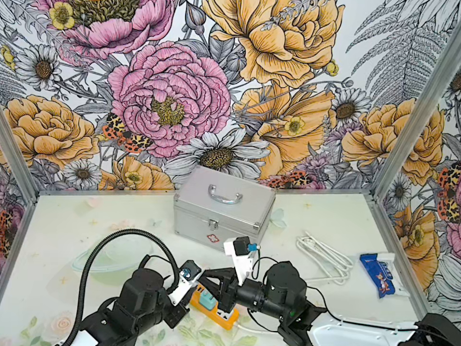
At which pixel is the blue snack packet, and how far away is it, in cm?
(380, 273), 99.6 cm
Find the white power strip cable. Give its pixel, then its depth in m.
(336, 266), 1.031 m
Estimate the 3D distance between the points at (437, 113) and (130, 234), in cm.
90.5
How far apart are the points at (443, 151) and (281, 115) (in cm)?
43.6
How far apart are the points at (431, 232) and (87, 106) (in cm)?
102.4
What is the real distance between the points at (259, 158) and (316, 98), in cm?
24.7
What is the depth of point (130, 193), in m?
1.272
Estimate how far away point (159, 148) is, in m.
1.137
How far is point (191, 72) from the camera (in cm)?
95.4
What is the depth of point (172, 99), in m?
1.016
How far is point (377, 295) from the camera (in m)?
0.984
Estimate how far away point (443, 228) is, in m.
0.964
